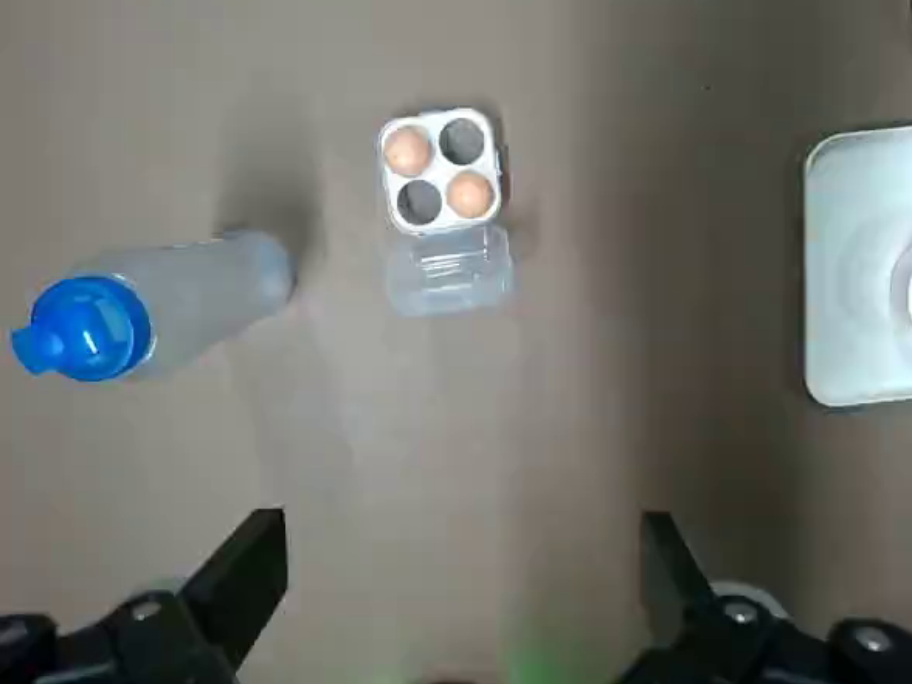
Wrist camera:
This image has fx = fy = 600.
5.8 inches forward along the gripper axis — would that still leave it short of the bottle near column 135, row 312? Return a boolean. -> true
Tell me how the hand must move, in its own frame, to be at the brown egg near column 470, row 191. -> left by 0.9 inches, up by 4.7 inches, forward by 14.9 inches
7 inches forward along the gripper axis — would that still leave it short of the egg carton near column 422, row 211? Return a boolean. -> true
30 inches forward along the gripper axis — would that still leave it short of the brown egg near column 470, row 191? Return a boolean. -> false
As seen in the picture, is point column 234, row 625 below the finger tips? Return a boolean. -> true
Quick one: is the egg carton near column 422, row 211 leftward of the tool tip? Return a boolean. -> true
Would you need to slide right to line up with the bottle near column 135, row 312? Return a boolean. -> false
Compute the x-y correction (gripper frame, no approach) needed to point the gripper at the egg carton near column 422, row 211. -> left by 2.7 inches, up by 4.1 inches
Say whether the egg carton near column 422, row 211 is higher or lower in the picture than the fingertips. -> higher
